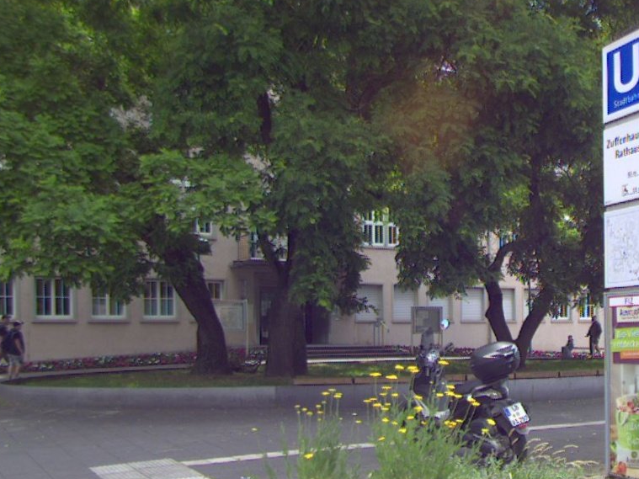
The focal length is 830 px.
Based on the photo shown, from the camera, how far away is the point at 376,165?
12.5 meters

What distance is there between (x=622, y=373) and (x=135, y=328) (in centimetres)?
2733

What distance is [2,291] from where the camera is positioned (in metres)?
31.3

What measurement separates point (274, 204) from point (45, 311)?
22.1 meters

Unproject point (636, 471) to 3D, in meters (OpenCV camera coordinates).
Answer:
(2.84, 1.98, 7.02)

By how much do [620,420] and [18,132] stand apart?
8.81 m

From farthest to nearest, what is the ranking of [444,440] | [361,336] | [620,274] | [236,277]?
[361,336]
[236,277]
[620,274]
[444,440]

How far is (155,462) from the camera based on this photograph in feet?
29.8

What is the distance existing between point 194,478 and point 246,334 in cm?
2667

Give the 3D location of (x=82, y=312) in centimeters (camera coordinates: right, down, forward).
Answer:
(-869, 267, 3200)

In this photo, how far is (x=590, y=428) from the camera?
10.5 metres

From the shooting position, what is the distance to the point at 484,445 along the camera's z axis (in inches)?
281

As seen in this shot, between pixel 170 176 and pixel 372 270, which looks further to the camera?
pixel 372 270

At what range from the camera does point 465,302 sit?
39.6m

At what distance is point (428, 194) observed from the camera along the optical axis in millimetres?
11980

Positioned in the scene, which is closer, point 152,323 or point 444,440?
point 444,440

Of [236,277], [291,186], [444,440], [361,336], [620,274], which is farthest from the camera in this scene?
[361,336]

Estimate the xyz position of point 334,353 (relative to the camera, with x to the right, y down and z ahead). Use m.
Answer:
(0.60, 4.15, 31.51)

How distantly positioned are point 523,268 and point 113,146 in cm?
834

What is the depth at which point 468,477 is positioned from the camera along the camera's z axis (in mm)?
6639

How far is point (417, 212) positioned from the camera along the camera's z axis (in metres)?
12.1

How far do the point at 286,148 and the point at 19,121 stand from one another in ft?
12.1
